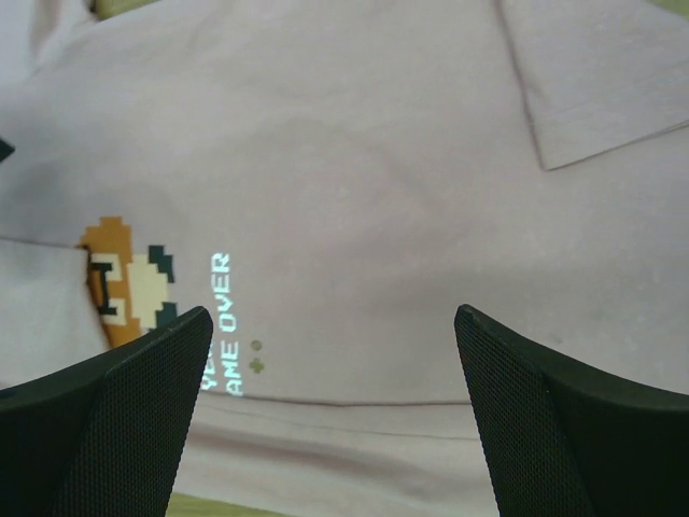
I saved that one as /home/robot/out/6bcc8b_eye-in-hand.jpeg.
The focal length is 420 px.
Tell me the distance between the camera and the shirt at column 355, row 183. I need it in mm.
250 mm

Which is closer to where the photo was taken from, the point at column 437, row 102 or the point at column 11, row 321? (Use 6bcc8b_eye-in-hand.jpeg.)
the point at column 437, row 102

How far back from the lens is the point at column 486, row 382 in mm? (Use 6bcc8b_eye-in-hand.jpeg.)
118 mm

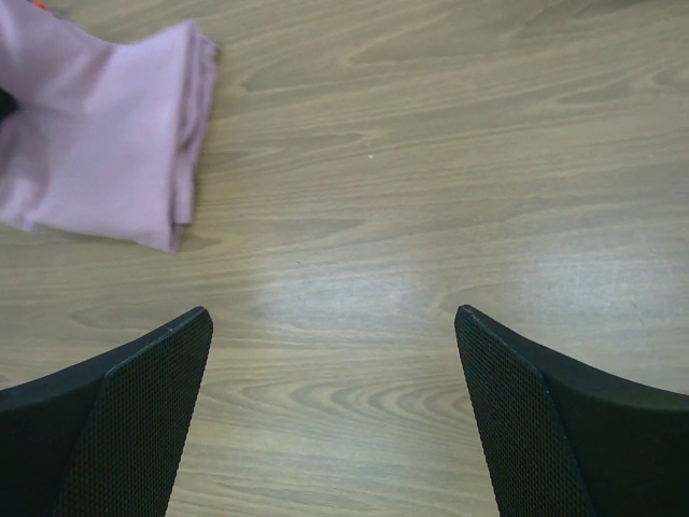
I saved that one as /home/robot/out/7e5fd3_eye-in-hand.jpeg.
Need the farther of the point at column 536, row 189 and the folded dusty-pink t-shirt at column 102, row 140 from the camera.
the folded dusty-pink t-shirt at column 102, row 140

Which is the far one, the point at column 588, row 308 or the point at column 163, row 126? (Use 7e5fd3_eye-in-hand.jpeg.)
the point at column 163, row 126

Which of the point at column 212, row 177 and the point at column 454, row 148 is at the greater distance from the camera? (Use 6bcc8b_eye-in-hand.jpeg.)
the point at column 212, row 177

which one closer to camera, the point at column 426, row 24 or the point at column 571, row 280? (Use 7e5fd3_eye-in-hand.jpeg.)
the point at column 571, row 280

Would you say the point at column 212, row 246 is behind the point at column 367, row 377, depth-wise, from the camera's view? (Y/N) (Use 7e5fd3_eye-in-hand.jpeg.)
Y

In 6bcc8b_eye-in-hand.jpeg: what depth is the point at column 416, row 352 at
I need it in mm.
252 mm

